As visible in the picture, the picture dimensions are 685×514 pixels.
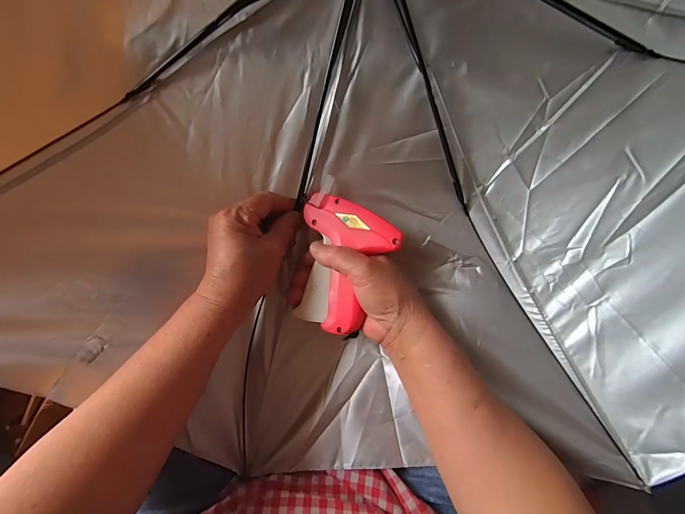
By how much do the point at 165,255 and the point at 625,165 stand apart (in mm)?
422

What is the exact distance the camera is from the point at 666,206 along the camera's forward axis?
0.836ft

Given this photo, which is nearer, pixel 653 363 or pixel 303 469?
pixel 653 363

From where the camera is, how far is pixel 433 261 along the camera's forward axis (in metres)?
0.320

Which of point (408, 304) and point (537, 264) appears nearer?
point (408, 304)

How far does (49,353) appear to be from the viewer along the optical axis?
249mm

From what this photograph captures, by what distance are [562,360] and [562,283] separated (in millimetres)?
70

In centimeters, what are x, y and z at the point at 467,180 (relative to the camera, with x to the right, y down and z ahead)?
(12.5, -7.6, 31.2)

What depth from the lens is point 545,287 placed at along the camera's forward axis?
297 millimetres

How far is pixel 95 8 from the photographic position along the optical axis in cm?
25.0

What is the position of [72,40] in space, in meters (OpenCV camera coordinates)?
(-0.219, -0.175, 0.253)

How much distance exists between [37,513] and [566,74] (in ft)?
1.583

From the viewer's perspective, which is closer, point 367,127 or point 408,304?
point 408,304

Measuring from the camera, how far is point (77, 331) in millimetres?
257

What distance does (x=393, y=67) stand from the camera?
10.95 inches

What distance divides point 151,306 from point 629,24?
46.9 cm

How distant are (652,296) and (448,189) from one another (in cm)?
18.9

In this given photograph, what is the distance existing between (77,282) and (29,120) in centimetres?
13.8

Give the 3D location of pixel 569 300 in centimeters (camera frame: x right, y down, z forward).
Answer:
(20.8, 3.9, 28.7)

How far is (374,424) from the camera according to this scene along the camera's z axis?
0.996ft

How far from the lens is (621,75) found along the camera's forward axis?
25.9 cm
